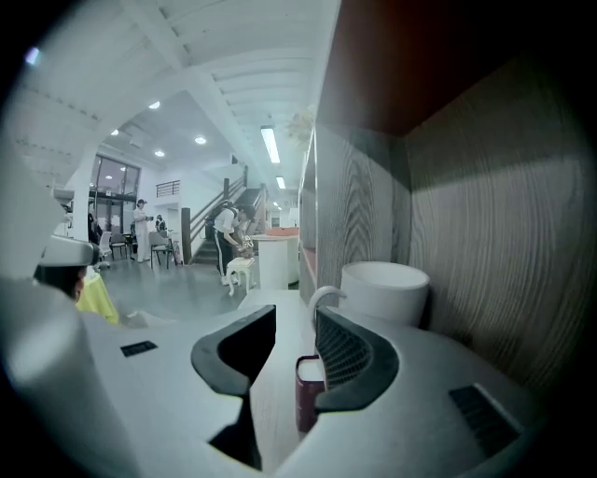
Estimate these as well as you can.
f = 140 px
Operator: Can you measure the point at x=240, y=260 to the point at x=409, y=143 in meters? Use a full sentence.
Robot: The vector from the point at x=240, y=260 to the point at x=409, y=143 has a length of 1.98 metres.
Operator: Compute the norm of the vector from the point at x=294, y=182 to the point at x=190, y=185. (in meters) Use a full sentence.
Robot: The segment joining the point at x=294, y=182 and the point at x=190, y=185 has a length of 2.68 metres.
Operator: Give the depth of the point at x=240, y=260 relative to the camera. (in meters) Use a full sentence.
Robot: The point at x=240, y=260 appears at a camera distance of 1.83 metres.
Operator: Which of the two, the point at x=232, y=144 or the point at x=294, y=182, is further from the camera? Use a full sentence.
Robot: In this photo, of the point at x=232, y=144 and the point at x=294, y=182, the more distant one is the point at x=294, y=182.
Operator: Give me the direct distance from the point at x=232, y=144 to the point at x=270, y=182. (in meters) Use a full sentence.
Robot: The actual distance between the point at x=232, y=144 and the point at x=270, y=182 is close to 1.45 metres.
